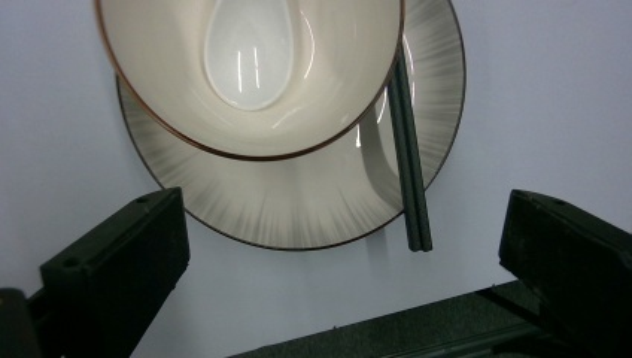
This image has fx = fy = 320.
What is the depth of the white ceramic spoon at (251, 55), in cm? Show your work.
Actual span ≈ 4.4 cm
Endpoints: (204, 55), (292, 55)
Span in pixels = 292 - 204 = 88 px
Depth = focal length · actual span / span in pixels = 320 · 4.4 / 88 = 16.0 cm
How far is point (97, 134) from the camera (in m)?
0.184
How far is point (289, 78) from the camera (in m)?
0.168
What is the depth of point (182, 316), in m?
0.208
